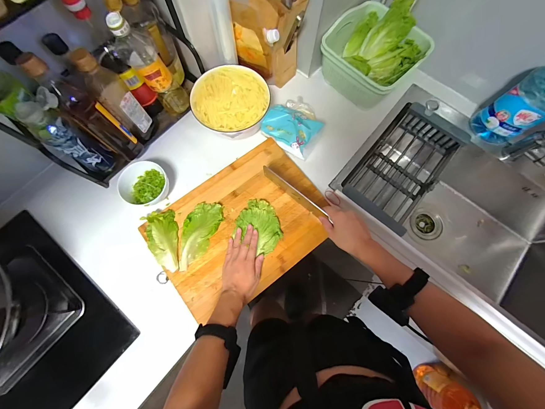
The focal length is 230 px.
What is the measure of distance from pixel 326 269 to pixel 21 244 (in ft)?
3.82

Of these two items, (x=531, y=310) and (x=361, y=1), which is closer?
(x=361, y=1)

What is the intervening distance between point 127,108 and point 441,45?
0.98 meters

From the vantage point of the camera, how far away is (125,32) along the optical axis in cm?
43.1

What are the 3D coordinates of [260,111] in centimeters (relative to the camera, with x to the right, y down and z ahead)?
(-3.0, -23.3, 58.3)

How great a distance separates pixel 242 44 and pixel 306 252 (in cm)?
54.3

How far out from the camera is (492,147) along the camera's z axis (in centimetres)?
66.2

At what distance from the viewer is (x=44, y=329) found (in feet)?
1.66

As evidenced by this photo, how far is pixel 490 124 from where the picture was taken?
0.62m

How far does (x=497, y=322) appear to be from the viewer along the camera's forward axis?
515 mm

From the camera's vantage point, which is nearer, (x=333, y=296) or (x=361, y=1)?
(x=361, y=1)

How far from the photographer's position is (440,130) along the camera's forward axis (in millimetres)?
689

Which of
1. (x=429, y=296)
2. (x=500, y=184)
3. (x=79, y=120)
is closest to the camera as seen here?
(x=429, y=296)

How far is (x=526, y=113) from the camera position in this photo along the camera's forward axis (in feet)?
1.79

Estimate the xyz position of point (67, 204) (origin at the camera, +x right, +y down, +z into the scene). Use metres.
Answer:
(-0.551, 0.001, 0.627)

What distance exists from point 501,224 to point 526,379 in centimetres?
72.8

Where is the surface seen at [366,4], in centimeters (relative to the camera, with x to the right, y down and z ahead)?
(26.0, -55.4, 64.6)

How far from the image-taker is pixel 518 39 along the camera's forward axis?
0.60 metres

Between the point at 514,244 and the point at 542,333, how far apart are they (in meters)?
0.34

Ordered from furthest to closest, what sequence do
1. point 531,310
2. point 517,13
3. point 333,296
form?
point 333,296 → point 531,310 → point 517,13

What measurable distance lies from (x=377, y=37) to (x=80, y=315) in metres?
1.00

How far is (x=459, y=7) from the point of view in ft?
2.29

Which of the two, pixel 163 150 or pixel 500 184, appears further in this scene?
pixel 500 184
